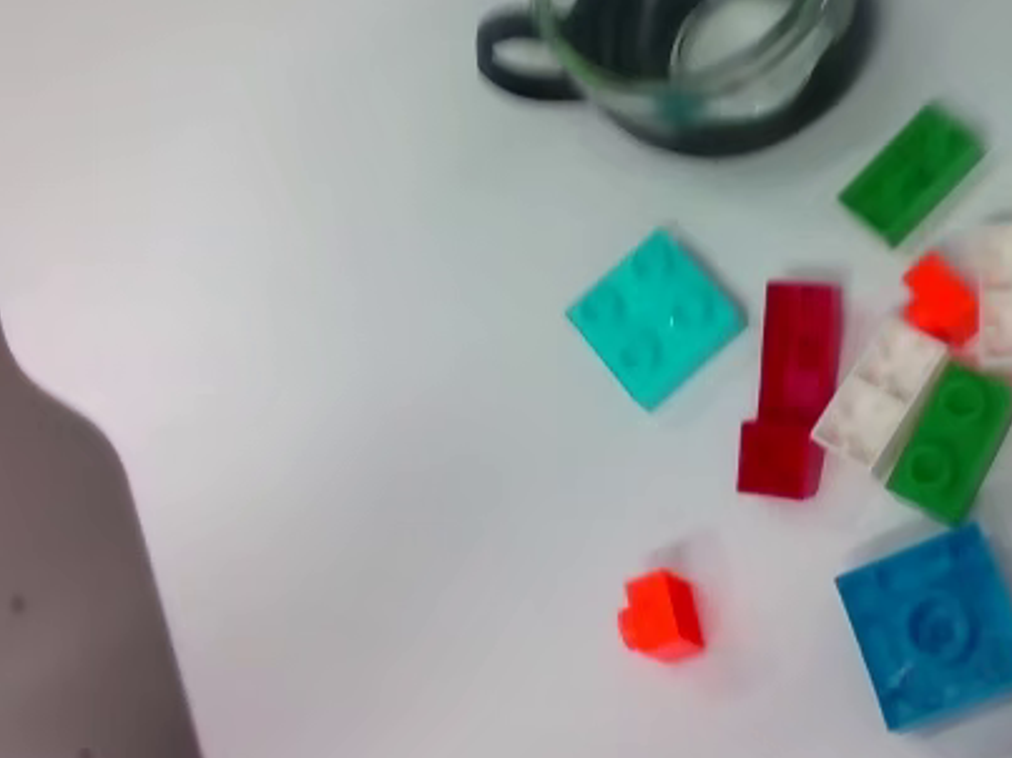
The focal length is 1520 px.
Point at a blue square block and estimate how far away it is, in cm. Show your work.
Position in the image: (945, 643)
Endpoints: (911, 548), (967, 706)
Apparent size = sqrt((967 - 911)^2 + (706 - 548)^2) = 168 px
Physical size: about 3.1 cm
Distance from the camera = focal length * physical size / apparent size = 1520 * 3.1 / 168 = 28.0 cm
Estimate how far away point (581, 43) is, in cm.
36.6
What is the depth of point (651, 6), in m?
0.384
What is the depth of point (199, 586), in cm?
37.3
